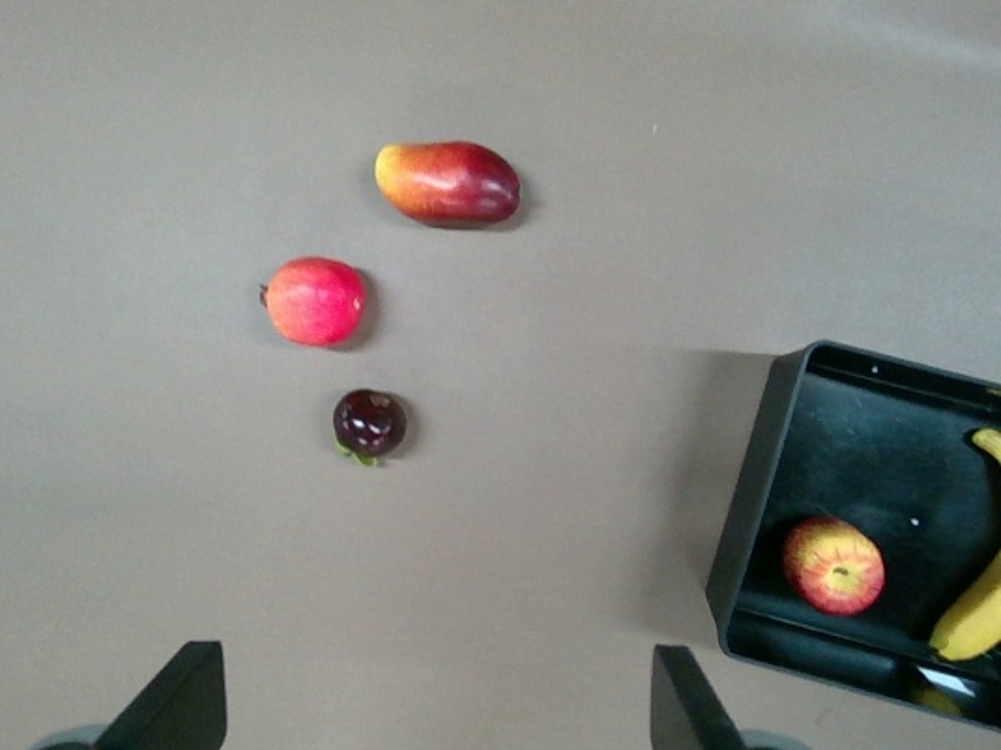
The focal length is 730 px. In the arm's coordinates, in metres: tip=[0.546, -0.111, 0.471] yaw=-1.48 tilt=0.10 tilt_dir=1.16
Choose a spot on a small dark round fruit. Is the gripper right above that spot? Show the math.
Small dark round fruit: pixel (367, 419)
Where the gripper would land: (522, 458)
Gap right in the picture ~ -0.125 m
Gap up in the picture ~ 0.038 m
Picture right, in the arm's axes = (cos(yaw), sin(yaw)) = (cos(-1.48), sin(-1.48)) = (0.091, -0.996)
Picture up, in the arm's axes = (-sin(yaw), cos(yaw)) = (0.996, 0.091)
Move = gap right * picture right + gap up * picture up = -0.125 * (0.091, -0.996) + 0.038 * (0.996, 0.091) = (0.026, 0.128) m
Target = tip + move = (0.546, -0.111) + (0.026, 0.128) = (0.572, 0.017) m
Length of the move = sqrt(0.026**2 + 0.128**2) = 0.131 m
Lined up (within 0.02 m)? 0.131 >= 0.02, so no
